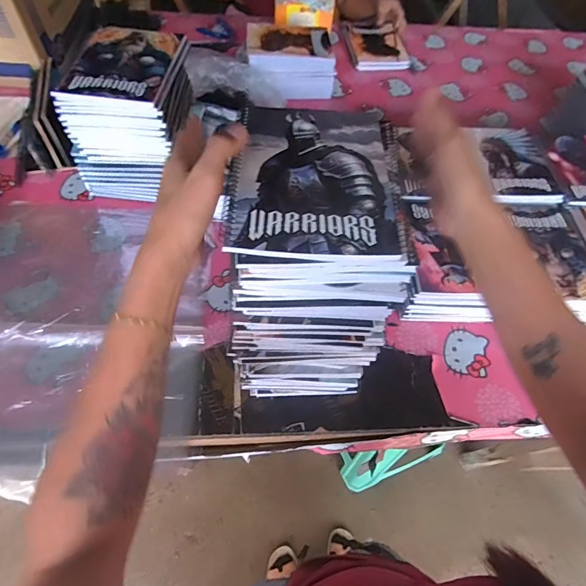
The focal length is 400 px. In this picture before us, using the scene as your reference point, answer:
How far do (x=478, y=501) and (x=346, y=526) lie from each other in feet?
1.606

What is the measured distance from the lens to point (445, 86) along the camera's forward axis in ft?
3.602

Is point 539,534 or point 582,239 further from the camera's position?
point 539,534

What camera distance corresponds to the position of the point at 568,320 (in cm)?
35.2

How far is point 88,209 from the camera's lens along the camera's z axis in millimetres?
796

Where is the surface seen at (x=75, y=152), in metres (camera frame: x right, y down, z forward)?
(-0.371, -0.240, 0.690)

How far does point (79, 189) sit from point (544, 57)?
139.6 cm

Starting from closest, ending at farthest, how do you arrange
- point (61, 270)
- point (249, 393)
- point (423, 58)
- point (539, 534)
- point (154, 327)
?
point (154, 327) → point (249, 393) → point (61, 270) → point (423, 58) → point (539, 534)

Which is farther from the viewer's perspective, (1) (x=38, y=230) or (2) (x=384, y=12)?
(2) (x=384, y=12)

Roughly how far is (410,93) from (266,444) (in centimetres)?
95.1

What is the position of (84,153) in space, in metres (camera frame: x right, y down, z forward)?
(-0.356, -0.239, 0.691)

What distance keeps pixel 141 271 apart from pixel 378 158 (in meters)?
0.250

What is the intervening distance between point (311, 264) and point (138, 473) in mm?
212

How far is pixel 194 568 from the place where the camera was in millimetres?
1241

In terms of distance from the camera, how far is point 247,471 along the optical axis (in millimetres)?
1386

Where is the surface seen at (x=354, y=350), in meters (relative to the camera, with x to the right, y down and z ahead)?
(0.071, 0.066, 0.463)

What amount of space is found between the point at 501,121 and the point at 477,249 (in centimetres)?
86.4

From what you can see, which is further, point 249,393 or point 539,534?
point 539,534

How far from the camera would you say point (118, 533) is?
0.928ft

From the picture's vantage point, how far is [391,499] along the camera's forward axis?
137.5 cm

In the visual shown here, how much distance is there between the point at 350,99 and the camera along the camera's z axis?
1.052 meters

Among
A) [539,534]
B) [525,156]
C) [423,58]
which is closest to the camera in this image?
[525,156]

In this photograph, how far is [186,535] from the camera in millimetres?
1279
